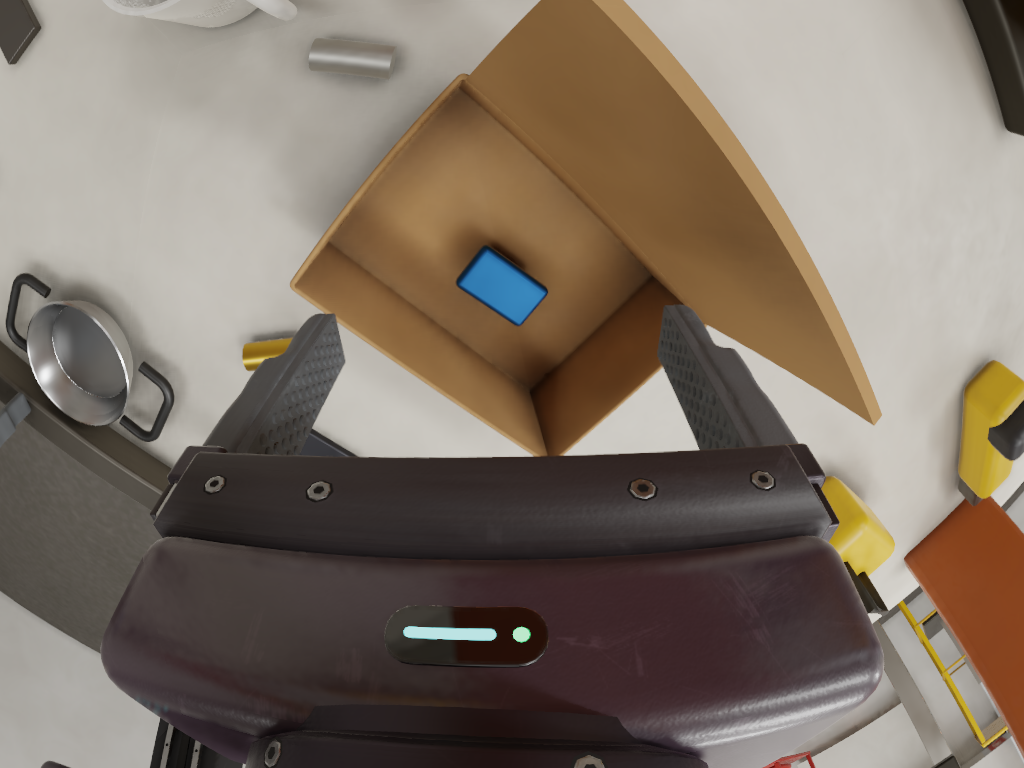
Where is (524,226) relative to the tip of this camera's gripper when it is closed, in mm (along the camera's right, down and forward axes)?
(13, -90, 158)

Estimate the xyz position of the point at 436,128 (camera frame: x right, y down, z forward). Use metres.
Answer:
(-0.048, -0.162, 0.278)

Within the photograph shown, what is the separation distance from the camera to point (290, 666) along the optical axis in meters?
0.047

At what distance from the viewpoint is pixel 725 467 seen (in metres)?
0.074

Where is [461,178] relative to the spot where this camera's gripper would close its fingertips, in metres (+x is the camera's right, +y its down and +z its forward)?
(-0.028, -0.117, 0.135)

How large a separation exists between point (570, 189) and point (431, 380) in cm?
15.8

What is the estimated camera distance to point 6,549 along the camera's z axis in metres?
1.619

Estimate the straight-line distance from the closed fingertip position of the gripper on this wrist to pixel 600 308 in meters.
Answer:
0.215

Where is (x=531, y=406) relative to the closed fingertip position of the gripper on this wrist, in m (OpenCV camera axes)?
(0.019, 0.035, 0.209)

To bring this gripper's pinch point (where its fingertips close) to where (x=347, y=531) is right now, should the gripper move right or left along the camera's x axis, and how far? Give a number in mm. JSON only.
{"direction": "left", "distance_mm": 19}

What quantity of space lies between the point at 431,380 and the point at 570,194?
157mm

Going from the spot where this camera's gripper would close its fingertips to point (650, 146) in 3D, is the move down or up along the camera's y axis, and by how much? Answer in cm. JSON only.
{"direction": "up", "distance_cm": 5.3}

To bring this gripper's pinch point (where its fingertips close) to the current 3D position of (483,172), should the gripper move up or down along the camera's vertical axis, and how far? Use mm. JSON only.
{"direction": "up", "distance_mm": 120}

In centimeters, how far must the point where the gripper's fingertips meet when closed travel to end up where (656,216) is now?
8.2

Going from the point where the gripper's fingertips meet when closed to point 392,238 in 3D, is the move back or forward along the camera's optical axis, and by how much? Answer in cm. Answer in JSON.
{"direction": "forward", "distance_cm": 15.0}

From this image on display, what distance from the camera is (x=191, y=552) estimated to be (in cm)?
5.9

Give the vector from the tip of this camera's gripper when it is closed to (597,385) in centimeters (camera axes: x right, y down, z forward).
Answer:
(6.3, 1.8, 16.7)

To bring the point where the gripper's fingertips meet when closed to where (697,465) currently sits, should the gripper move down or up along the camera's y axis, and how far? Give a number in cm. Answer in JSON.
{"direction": "down", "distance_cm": 3.1}

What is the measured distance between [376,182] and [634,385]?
0.693 ft

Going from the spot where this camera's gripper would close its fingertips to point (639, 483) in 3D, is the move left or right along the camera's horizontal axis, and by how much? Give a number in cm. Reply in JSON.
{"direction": "right", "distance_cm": 2.4}
